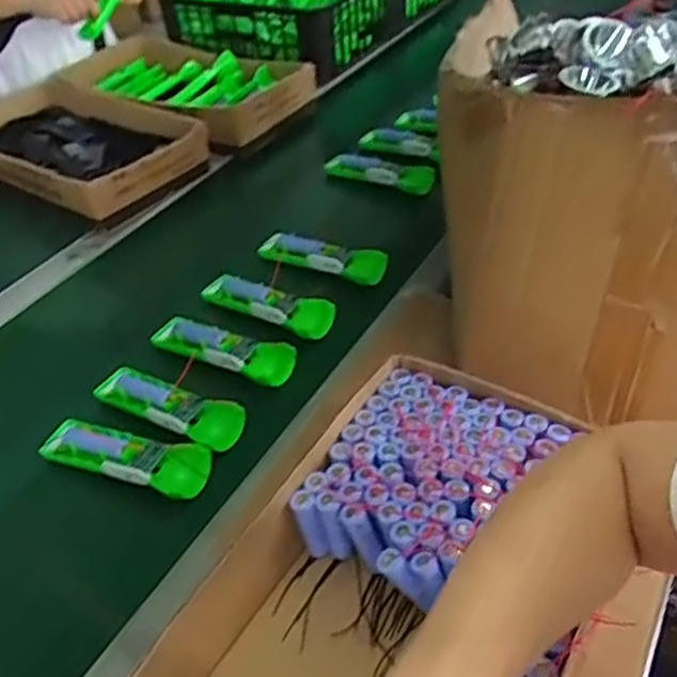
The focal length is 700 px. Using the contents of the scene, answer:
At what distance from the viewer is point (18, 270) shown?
1.060m

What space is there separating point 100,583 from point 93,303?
1.458ft

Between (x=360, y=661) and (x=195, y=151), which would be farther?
(x=195, y=151)

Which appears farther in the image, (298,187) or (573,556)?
(298,187)

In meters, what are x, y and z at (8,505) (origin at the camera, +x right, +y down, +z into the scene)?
(-0.516, 0.261, 1.099)

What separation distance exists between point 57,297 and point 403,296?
57.5 cm

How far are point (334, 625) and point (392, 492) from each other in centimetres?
10.2

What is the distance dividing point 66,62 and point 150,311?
0.432m

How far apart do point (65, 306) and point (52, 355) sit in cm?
8.4

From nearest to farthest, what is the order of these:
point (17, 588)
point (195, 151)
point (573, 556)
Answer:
point (573, 556) < point (195, 151) < point (17, 588)

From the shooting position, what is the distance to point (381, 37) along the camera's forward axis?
1222 millimetres

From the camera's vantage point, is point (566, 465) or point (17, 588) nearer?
point (566, 465)

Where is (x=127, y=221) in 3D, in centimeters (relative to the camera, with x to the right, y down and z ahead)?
(-27.8, -15.4, 92.7)

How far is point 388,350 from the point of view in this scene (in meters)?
0.801

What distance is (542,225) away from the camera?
0.547 meters

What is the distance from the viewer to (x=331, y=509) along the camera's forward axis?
19.70 inches

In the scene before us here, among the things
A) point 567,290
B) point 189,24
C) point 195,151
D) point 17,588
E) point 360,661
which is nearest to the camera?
point 360,661

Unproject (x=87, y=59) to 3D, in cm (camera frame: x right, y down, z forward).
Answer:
(-41.8, -46.4, 116.9)

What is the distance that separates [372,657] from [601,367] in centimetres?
29.8

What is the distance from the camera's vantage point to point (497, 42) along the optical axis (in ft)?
1.932

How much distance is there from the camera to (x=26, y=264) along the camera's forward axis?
1.067 m

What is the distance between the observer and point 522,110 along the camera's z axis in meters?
0.497

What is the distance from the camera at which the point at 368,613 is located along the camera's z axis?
50.6 centimetres
